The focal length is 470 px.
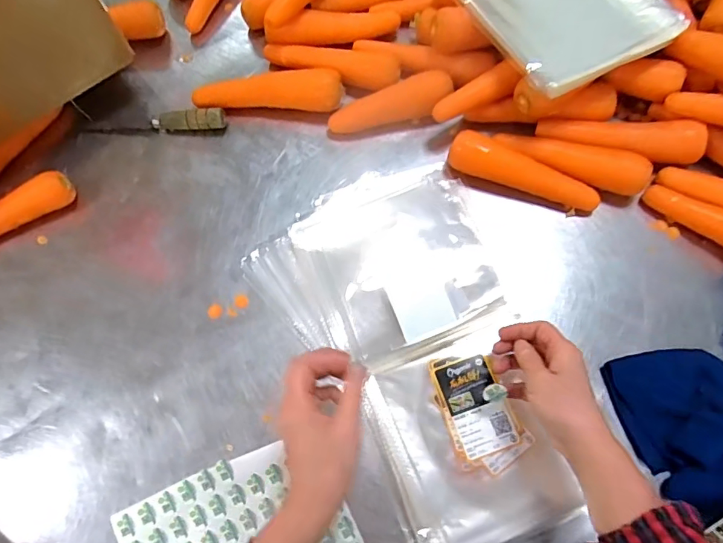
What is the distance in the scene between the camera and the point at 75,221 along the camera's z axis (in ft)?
1.989

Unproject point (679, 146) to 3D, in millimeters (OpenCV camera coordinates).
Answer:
(378, -149, 561)

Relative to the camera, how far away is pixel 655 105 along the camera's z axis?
1.972 ft

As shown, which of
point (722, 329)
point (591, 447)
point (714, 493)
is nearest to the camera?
point (591, 447)

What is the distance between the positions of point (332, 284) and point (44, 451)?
1.199 feet

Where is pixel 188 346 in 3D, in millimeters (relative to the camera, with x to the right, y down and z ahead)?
(-204, 89, 557)

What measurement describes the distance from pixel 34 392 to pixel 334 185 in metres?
0.429

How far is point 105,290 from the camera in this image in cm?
57.9

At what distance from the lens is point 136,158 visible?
2.085ft

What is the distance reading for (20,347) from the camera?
557 millimetres

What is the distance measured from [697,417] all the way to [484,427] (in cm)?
22.1

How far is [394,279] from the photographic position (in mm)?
518

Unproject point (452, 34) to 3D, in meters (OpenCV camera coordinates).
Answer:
(0.115, -0.298, 0.596)

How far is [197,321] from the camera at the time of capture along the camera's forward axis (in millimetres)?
564

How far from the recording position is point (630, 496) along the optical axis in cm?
35.0

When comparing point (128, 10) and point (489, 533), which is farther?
point (128, 10)

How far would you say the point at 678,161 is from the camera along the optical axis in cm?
56.9

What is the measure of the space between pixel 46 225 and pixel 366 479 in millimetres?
502

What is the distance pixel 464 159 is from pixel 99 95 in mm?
501

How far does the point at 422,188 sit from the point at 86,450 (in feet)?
1.604

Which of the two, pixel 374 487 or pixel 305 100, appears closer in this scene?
pixel 374 487

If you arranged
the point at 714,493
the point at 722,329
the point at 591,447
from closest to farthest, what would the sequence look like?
the point at 591,447 < the point at 714,493 < the point at 722,329

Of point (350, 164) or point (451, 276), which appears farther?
point (350, 164)
